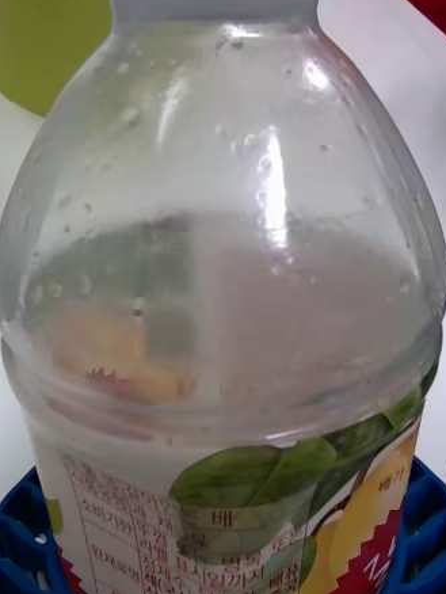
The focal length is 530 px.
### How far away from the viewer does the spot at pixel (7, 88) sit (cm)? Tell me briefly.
The camera is 42.8 cm from the spot at pixel (7, 88).

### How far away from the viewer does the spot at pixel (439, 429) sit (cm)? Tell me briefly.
The camera is 48.5 cm from the spot at pixel (439, 429).

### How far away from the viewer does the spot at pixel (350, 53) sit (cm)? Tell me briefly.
The camera is 63.9 cm from the spot at pixel (350, 53).

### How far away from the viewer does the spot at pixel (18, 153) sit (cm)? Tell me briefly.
The camera is 42.3 cm from the spot at pixel (18, 153).

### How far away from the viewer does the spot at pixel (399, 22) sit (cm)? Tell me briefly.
The camera is 70.8 cm from the spot at pixel (399, 22).

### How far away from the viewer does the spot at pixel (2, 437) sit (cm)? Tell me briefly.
The camera is 34.7 cm from the spot at pixel (2, 437).

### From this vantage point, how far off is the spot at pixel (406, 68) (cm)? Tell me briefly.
Its depth is about 67.3 cm.

